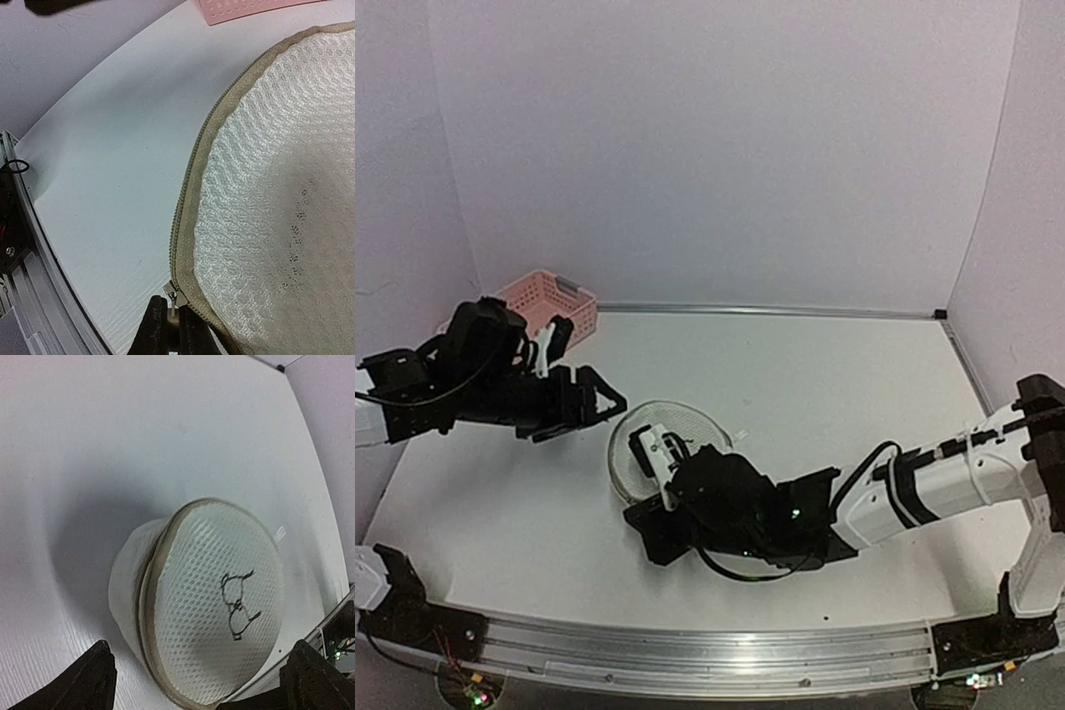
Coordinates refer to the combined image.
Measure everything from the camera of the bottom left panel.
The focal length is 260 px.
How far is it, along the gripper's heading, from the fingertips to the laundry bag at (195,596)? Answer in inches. 2.7 in
